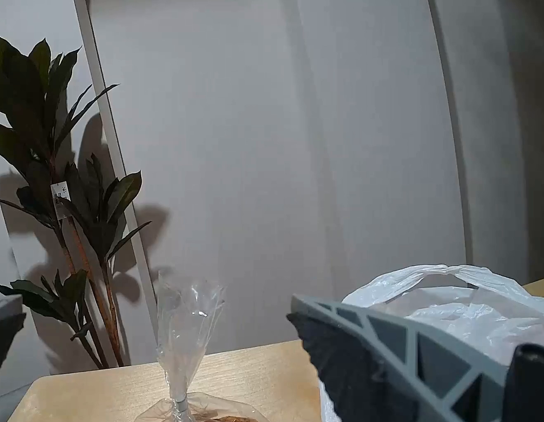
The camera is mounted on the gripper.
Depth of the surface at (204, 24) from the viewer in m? 1.57
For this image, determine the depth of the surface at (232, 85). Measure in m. 1.64
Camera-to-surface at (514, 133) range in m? 1.89
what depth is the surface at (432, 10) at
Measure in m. 1.73
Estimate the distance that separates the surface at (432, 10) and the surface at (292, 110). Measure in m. 0.74
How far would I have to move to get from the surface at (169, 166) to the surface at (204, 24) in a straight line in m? 0.61
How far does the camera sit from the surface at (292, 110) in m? 1.70
